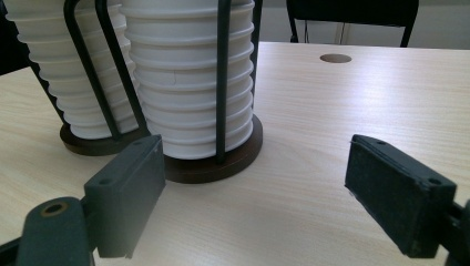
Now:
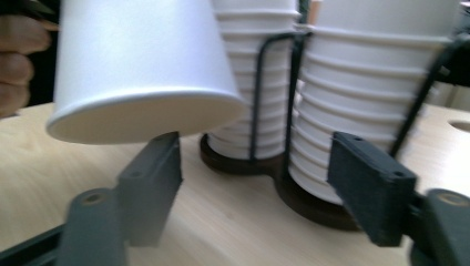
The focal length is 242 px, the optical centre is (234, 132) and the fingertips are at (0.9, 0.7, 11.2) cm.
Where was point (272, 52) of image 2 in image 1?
[79, 15]
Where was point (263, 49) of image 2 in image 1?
[69, 13]
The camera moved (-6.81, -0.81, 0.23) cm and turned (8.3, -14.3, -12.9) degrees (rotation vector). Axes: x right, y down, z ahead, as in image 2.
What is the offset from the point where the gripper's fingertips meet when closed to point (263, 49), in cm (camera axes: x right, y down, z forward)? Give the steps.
Same point in image 1: (69, 13)
Lens distortion: small
Corrected for the turn = (69, 13) rotated by (-8.3, 14.3, 12.9) degrees = (173, 42)
Shift in x = 173 − 263 = -90 px
Pixels from centre = 173 − 234 = -61 px
Depth = (focal length × move right − pixels from centre × move ahead) ÷ shift = (242 × (-6.81) − (-61) × 0.23) ÷ (-90) = (-1648.02 − (-14.03)) ÷ (-90) = -1633.99 ÷ (-90) = 18.2 cm
Right of the camera = (x − centre x) × depth ÷ focal length = (263 − 234) × 18.2 ÷ 242 = 2.2 cm
Down from the camera = (y − centre y) × depth ÷ focal length = (49 − 132) × 18.2 ÷ 242 = -6.2 cm
Offset = (right, down, depth) − fingertips = (2.2, -6.2, 18.2) − (0.9, 0.7, 11.2) = (1.3, -6.9, 7.0) cm
Between the fingers? no
